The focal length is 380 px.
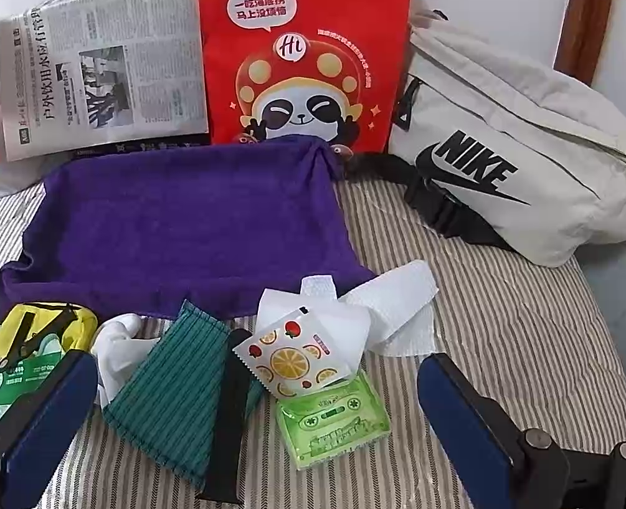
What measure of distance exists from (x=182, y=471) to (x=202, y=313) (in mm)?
127

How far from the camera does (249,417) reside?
0.272m

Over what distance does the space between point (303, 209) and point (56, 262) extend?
0.280 meters

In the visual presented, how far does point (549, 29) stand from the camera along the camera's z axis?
1.516 ft

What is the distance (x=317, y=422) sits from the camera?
0.812ft

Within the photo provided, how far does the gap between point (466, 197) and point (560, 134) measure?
0.137 meters

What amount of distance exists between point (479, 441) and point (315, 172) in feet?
1.264

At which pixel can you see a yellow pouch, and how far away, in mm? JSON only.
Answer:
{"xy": [43, 326], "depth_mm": 272}

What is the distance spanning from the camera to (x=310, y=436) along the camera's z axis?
241 millimetres

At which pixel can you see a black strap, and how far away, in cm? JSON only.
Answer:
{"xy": [230, 423], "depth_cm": 25.2}

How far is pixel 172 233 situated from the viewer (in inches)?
15.21

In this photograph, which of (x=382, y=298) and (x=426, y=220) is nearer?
(x=382, y=298)

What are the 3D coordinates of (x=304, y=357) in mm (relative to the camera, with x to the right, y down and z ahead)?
(-5, 74, 268)

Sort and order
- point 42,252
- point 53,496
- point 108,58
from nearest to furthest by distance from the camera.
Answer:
point 53,496 → point 42,252 → point 108,58

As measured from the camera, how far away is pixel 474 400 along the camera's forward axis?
0.085 m

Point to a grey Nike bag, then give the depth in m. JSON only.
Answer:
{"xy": [517, 157], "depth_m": 0.359}

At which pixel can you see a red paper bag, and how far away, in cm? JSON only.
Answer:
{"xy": [305, 51], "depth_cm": 38.3}

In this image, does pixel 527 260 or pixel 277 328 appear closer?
pixel 277 328

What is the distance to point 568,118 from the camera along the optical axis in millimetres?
322

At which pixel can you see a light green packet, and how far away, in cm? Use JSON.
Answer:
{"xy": [334, 419], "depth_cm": 24.8}

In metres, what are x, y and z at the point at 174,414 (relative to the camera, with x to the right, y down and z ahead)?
(-0.096, 0.116, 0.244)

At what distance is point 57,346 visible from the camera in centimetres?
24.6

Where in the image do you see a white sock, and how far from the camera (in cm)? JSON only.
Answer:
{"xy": [119, 351], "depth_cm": 25.3}
